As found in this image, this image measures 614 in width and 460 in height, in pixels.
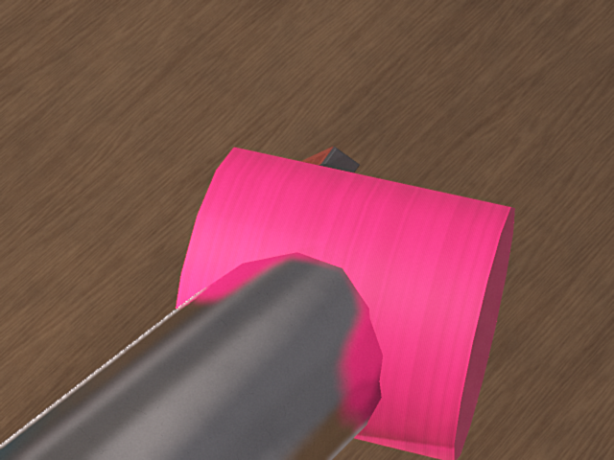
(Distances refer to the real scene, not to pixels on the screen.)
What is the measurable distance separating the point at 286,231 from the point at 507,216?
8.9 cm

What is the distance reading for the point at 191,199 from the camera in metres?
2.348

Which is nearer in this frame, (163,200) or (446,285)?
(446,285)

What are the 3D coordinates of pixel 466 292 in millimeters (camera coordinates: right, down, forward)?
(61, 24, 677)

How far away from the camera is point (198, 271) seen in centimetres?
69.3

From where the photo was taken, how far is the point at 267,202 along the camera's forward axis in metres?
0.702

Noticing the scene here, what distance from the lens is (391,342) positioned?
0.680m

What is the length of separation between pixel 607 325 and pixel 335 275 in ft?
5.188

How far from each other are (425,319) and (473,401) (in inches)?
3.24

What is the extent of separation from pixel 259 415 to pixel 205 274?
87 mm

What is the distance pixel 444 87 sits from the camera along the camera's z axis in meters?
2.468

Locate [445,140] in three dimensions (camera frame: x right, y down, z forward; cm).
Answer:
(18.8, -12.2, 240.8)

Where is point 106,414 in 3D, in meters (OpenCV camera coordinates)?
(-0.067, 0.062, 0.596)

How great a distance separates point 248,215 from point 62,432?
0.474ft

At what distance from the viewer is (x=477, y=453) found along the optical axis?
2104mm

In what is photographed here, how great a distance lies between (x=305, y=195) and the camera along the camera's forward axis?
2.310 ft

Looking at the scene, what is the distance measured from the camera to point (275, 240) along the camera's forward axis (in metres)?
0.692

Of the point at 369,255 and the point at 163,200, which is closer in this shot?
the point at 369,255

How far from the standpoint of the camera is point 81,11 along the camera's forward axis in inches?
101.10

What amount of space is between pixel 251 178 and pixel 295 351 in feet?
0.299
